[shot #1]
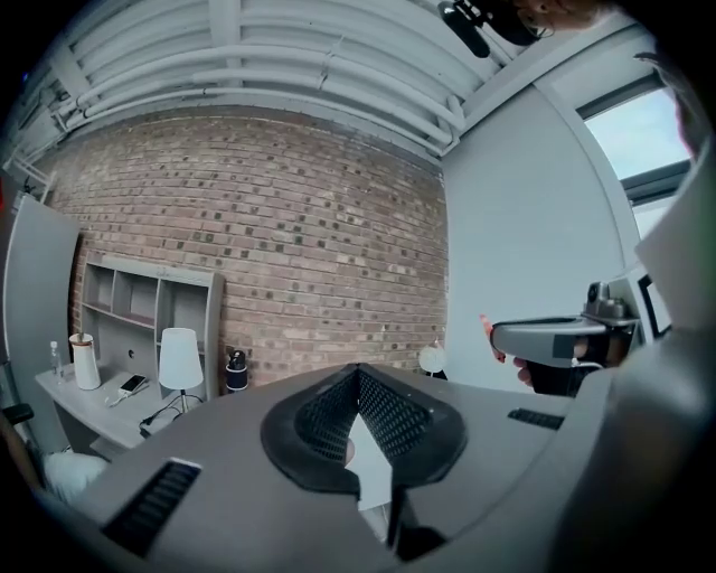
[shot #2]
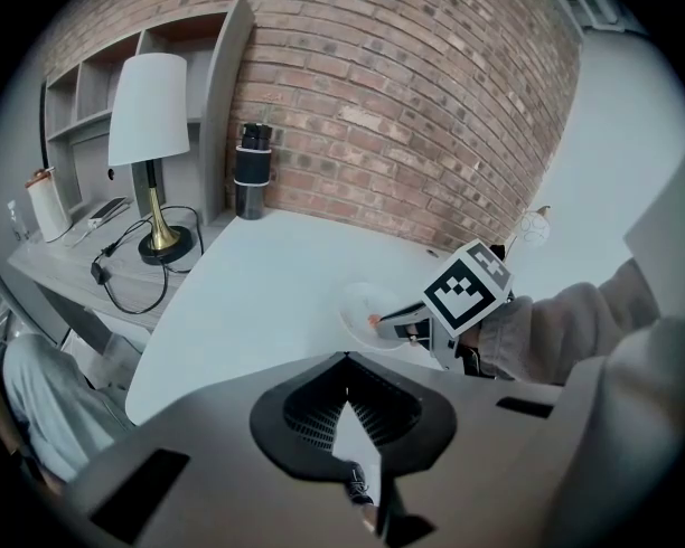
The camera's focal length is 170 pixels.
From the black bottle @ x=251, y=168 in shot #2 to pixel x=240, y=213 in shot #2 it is 13.1 cm.
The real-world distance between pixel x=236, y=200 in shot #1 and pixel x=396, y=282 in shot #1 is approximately 97.3 cm.
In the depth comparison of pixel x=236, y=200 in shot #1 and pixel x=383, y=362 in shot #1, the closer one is pixel x=236, y=200 in shot #1.
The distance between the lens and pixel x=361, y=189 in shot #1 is 95.1 cm.
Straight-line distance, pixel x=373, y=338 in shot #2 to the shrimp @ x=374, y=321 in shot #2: 3.1 cm.
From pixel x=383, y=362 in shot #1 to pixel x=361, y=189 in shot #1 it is 102.8 cm.
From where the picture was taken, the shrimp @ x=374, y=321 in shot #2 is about 28.4 cm away.
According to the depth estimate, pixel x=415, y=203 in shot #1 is 109.9 cm from the camera.
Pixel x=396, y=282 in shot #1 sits 98.4 cm from the camera.
